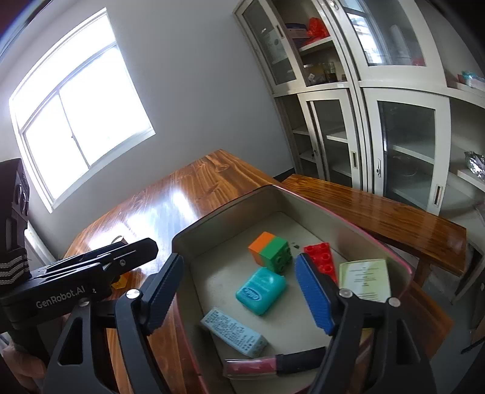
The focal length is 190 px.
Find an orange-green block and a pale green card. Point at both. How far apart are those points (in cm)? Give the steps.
Orange-green block: at (270, 251), depth: about 20.8 cm
Pale green card: at (364, 277), depth: about 12.0 cm
Difference in the image plane: about 6.8 cm
Depth difference = 20.8 - 12.0 = 8.8 cm
Distance = sqrt(difference in the image plane^2 + depth difference^2) = sqrt(6.8^2 + 8.8^2) = 11.1 cm
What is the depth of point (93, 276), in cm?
7.2
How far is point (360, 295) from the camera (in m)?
0.110
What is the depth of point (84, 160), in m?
1.159
